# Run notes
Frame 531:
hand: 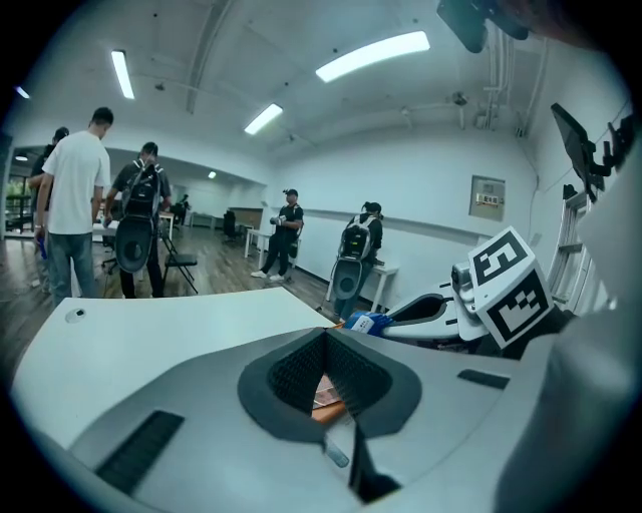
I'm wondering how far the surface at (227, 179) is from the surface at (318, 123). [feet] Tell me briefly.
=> I'd say 13.0 ft.
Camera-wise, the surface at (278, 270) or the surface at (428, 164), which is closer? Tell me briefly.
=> The closer one is the surface at (428, 164).
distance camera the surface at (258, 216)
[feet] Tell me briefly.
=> Roughly 14.3 ft from the viewpoint.
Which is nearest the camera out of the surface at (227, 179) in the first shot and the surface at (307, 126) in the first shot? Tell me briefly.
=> The surface at (307, 126) in the first shot, I think.
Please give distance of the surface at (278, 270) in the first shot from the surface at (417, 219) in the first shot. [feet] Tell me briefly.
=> roughly 8.8 ft
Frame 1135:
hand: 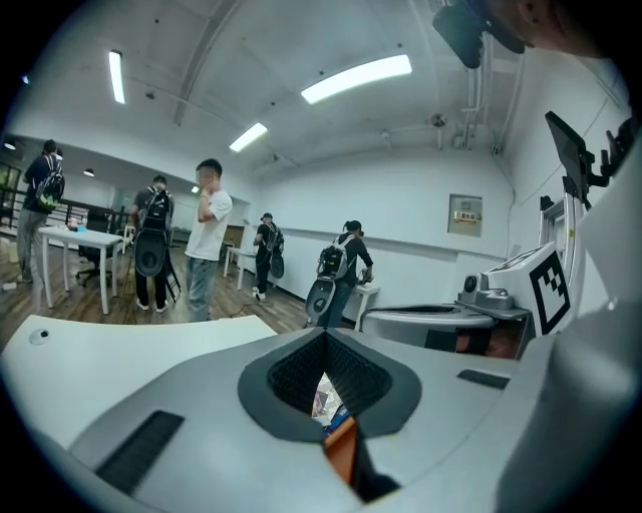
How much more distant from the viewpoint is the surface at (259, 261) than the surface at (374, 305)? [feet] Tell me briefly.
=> Looks like 1.2 ft.
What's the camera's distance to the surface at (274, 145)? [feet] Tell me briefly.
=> I'd estimate 9.7 ft.
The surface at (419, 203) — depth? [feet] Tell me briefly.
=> Its depth is about 6.2 ft.
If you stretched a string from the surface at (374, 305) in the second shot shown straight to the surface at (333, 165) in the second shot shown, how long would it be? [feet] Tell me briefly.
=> I'd say 8.8 ft.
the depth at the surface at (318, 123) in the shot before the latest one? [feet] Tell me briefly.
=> About 8.0 ft from the camera.
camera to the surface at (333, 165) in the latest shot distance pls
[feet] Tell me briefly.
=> Roughly 9.1 ft.
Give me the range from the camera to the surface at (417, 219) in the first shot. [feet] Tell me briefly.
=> That's 6.2 ft.
